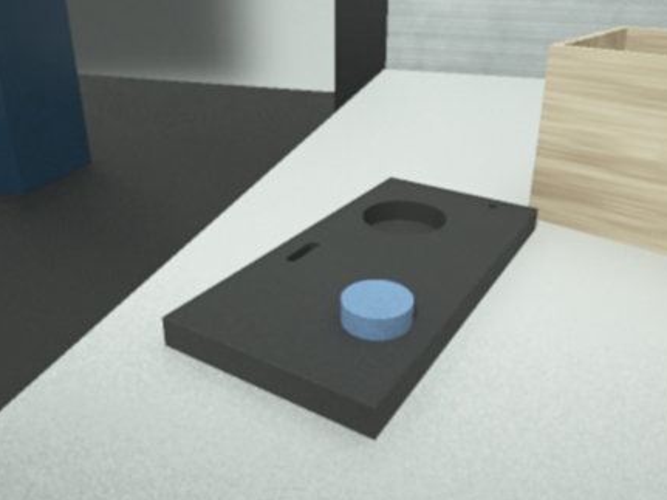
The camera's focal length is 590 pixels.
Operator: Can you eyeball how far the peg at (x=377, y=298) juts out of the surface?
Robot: 8 millimeters
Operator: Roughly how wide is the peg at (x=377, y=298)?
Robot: 24 millimeters
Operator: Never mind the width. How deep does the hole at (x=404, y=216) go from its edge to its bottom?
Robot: 11 millimeters
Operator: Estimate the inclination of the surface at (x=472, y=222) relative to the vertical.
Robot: 90°
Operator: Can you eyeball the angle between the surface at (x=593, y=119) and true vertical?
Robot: 0°
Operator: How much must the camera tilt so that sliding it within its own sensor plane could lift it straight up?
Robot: 27°
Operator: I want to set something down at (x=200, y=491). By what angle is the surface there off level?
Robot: 0°
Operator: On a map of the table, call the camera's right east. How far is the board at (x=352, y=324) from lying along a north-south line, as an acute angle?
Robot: 33°
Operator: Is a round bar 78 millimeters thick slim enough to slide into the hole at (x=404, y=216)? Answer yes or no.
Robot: no
